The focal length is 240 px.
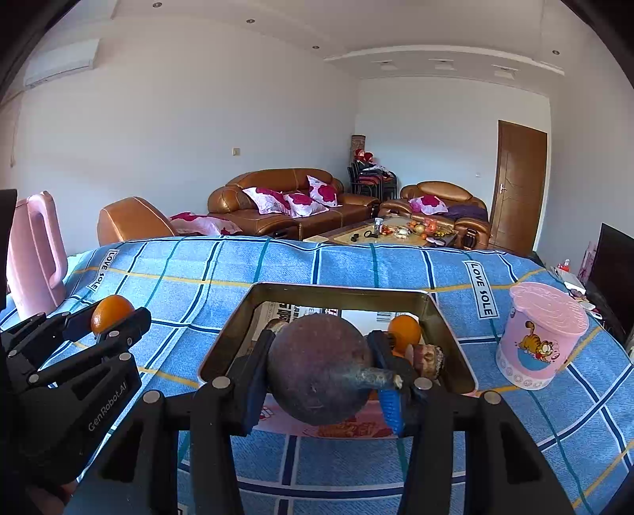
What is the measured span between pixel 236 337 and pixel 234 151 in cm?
271.8

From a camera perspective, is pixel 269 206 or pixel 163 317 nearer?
pixel 163 317

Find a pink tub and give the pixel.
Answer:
[540, 334]

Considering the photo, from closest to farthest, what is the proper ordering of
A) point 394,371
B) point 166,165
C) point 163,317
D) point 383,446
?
point 394,371
point 383,446
point 163,317
point 166,165

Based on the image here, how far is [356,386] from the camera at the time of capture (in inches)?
3.15

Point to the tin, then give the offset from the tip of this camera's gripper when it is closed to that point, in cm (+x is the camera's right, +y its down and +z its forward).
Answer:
[221, 340], offset (-8.1, 1.9, 5.3)

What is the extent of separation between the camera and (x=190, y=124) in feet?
6.009

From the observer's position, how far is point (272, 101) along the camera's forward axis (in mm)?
2480

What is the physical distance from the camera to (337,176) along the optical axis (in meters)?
3.852

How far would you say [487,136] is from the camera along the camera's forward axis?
106.30 inches

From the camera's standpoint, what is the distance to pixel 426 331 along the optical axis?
25.1 centimetres

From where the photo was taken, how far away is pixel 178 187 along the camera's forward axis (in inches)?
78.63

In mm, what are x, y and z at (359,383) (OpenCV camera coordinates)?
(14, 39, 79)

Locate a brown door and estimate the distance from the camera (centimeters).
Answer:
[519, 182], 266.1 centimeters

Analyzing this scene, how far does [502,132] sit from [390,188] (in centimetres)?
223.3

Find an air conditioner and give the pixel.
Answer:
[61, 63]

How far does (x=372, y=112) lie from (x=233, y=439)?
4725mm

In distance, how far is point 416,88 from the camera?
3.040 metres

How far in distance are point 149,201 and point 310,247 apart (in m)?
2.218

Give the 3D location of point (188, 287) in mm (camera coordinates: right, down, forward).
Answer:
(-184, 20, 306)

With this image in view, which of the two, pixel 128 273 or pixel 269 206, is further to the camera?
pixel 269 206

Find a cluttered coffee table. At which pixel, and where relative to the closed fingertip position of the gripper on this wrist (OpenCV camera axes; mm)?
(396, 233), offset (568, -325, 1604)

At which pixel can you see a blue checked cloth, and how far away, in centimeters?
[337,265], 32.2 centimeters
